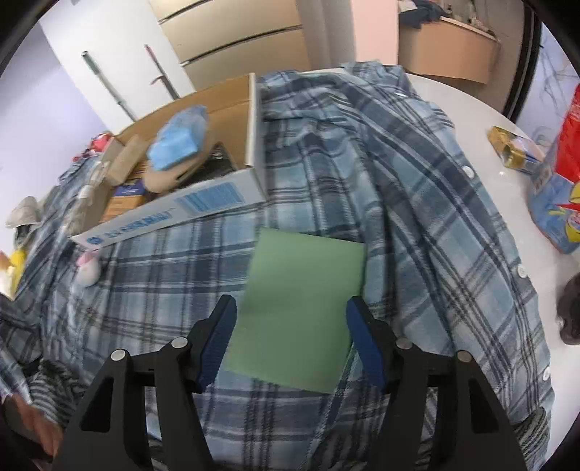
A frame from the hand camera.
measured depth of the spot at column 339, row 286: 5.0 in
the spot at column 315, row 98 depth (from camera): 7.8 in
the spot at column 315, row 98 to the spot at column 343, row 211 dist: 5.3 in
depth reading for the spot at column 226, row 135: 8.8 in
line length the spot at column 456, row 334 to the spot at column 345, row 415: 3.1 in
closer one (the spot at column 345, row 415, the spot at column 292, row 236): the spot at column 345, row 415
